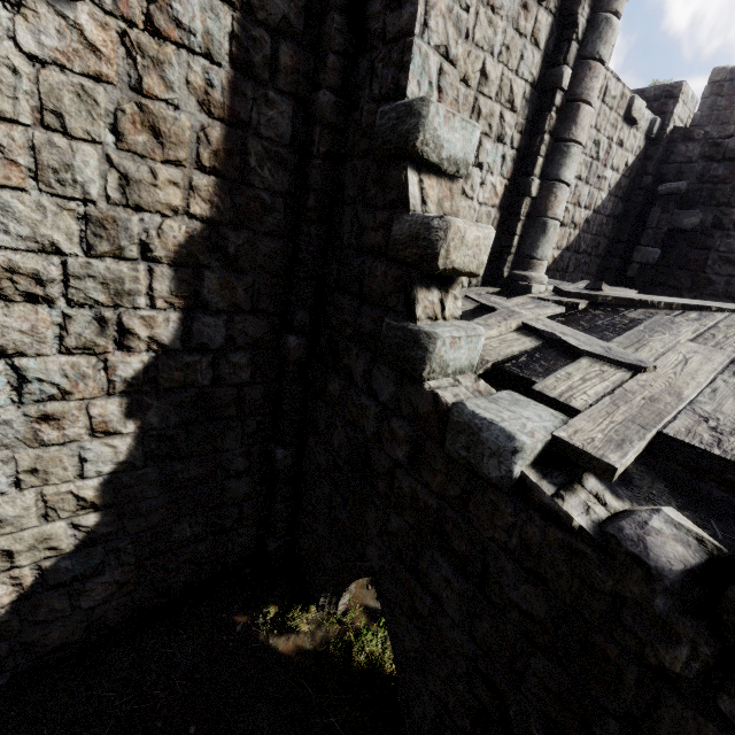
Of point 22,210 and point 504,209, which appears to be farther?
point 504,209

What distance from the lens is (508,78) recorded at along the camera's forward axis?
5.70 meters

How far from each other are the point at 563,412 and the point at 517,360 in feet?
2.97

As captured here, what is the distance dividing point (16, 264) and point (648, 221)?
11.8 meters

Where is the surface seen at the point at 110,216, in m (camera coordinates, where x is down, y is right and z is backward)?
(-1.38, -2.34, -3.35)

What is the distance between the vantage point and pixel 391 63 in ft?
11.3

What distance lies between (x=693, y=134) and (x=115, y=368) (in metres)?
12.7

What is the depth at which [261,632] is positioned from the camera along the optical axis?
510 cm

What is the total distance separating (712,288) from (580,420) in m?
8.78

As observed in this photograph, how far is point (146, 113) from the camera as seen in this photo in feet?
10.7

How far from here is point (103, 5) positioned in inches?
113

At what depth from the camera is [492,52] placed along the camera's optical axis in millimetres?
5344

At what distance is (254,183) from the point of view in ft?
13.1

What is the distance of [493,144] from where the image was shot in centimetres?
600

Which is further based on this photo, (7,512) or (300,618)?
(300,618)

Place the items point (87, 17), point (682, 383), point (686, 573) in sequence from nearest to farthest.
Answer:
point (686, 573) → point (87, 17) → point (682, 383)

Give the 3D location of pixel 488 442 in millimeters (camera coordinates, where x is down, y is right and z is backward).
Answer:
(567, 913, -2770)

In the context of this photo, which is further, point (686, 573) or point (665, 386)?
point (665, 386)

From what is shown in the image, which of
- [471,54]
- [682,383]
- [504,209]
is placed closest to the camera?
[682,383]

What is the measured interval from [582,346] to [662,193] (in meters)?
7.46

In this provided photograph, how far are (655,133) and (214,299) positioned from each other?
11.1m

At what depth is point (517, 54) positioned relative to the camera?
5648 millimetres

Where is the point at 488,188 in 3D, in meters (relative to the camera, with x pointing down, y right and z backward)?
(-3.06, 2.08, -6.30)
